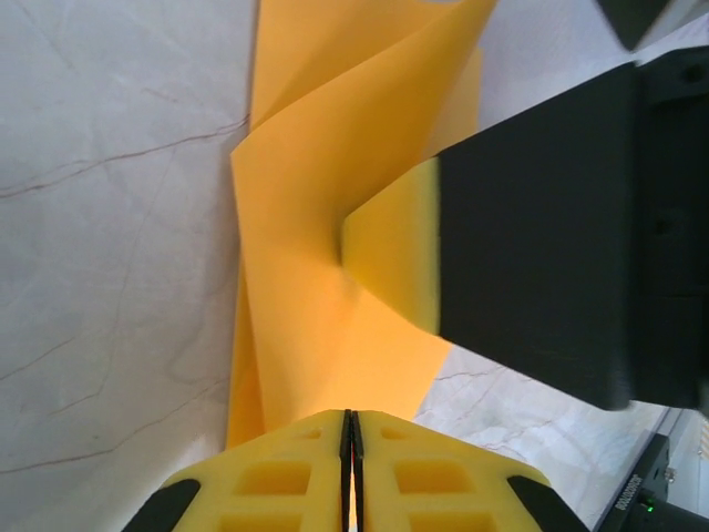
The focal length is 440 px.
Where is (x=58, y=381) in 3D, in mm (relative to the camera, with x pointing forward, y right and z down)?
(78, -52, 21)

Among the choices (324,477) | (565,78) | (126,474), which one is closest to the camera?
(324,477)

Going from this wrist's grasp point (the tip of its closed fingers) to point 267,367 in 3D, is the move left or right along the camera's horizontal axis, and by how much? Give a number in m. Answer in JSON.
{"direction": "left", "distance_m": 0.021}

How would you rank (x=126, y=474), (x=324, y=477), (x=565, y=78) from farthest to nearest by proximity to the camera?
(x=565, y=78) > (x=126, y=474) > (x=324, y=477)

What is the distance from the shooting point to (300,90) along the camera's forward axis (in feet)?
0.35

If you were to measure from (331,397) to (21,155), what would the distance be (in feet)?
0.29

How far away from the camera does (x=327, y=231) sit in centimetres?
11.5

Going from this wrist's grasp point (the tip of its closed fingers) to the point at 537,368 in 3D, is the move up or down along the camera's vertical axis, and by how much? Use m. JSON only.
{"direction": "up", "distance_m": 0.017}

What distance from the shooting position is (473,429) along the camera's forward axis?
17.7 centimetres

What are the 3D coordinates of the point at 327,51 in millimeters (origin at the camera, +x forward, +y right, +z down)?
(111, -5, -56)

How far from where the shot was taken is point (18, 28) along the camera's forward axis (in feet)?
0.23

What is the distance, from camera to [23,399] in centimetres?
7.5

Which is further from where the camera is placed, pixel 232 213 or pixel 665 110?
pixel 232 213

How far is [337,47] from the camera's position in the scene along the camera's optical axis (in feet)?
0.37

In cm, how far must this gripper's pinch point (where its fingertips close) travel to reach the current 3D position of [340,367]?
3.2

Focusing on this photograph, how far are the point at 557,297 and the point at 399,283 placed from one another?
0.03 metres

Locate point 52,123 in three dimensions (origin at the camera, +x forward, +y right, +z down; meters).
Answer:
(0.074, -0.051, -0.025)

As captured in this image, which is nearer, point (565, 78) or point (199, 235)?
point (199, 235)

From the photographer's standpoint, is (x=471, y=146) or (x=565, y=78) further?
(x=565, y=78)

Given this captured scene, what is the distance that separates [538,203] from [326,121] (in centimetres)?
5.9

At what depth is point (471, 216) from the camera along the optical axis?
0.264ft

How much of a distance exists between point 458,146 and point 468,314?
0.03m

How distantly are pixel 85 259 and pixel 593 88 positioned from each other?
9.4 centimetres

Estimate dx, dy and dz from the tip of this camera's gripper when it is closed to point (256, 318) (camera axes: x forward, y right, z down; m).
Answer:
(0.011, -0.023, -0.023)

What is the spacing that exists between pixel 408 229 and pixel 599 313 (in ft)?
0.12

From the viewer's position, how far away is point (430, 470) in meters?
0.07

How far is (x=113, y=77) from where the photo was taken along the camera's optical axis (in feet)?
0.26
